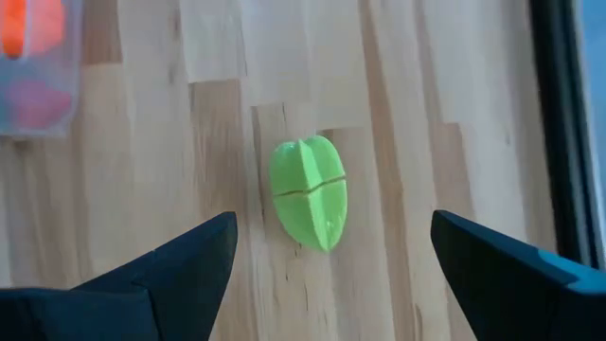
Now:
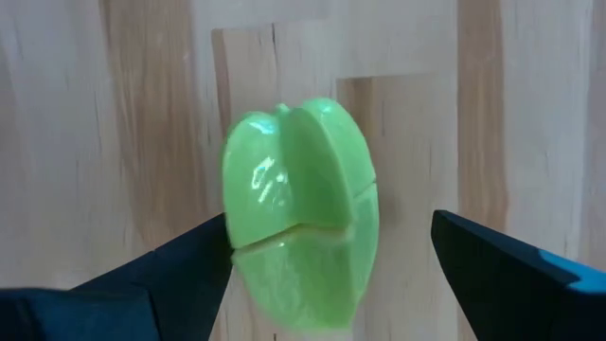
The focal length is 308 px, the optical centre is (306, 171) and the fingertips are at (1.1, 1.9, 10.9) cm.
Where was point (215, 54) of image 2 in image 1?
[252, 118]
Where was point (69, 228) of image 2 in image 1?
[156, 218]
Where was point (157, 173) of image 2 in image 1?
[216, 182]
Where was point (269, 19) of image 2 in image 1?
[281, 100]
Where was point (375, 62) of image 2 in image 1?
[334, 121]
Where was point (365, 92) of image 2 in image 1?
[330, 136]
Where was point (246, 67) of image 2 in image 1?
[269, 124]
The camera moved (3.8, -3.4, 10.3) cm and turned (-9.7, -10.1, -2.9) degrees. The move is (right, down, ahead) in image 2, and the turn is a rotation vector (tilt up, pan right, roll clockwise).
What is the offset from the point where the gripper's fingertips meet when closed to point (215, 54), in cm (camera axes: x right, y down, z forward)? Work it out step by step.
Same point in image 1: (252, 118)
Lens distortion: small
With the camera's turn undone = (252, 118) rotated by (9.7, 10.1, 2.9) degrees = (310, 62)
Shift in x = 310 - 215 = 95 px
Pixels from centre = 310 - 306 = 4 px
Depth = (focal length * move right - pixels from centre * move ahead) / shift = (308 * 3.8 - 4 * 10.3) / 95 = (1170.4 - 41.2) / 95 = 1129.2 / 95 = 11.9 cm
Right of the camera = (x - centre x) * depth / focal length = (215 - 306) * 11.9 / 308 = -3.5 cm
Down from the camera = (y - centre y) * depth / focal length = (54 - 171) * 11.9 / 308 = -4.5 cm
Offset = (right, down, depth) - fingertips = (-3.5, -4.5, 11.9) - (1.1, 1.9, 10.9) = (-4.6, -6.4, 1.0) cm
Is that point where the fingertips would close? no
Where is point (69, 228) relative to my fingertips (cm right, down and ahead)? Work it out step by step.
Same point in image 1: (156, 218)
Lens distortion: small
With the camera's turn undone = (156, 218) rotated by (9.7, 10.1, 2.9) degrees = (219, 158)
Shift in x = 219 - 69 = 150 px
Pixels from centre = 219 - 306 = -87 px
Depth = (focal length * move right - pixels from centre * move ahead) / shift = (308 * 3.8 - (-87) * 10.3) / 150 = (1170.4 - (-896.1)) / 150 = 2066.5 / 150 = 13.8 cm
Right of the camera: about -10.8 cm
Down from the camera: about 2.6 cm
Offset = (right, down, depth) - fingertips = (-10.8, 2.6, 13.8) - (1.1, 1.9, 10.9) = (-11.9, 0.7, 2.9) cm
Is that point where the fingertips would close? no
